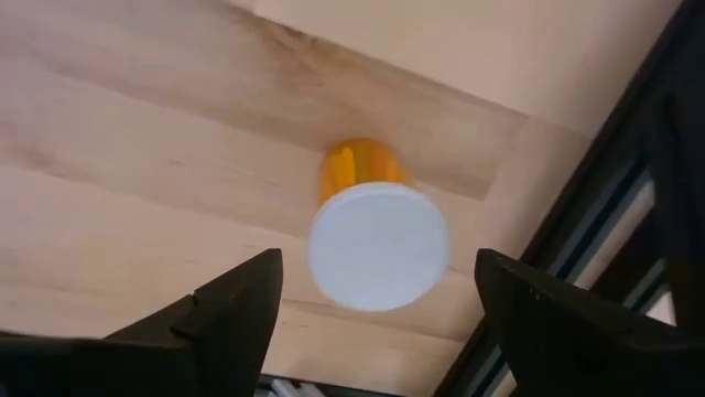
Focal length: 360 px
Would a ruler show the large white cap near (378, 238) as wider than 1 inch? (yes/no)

Yes

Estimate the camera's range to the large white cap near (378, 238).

I'd say 4.2 inches.

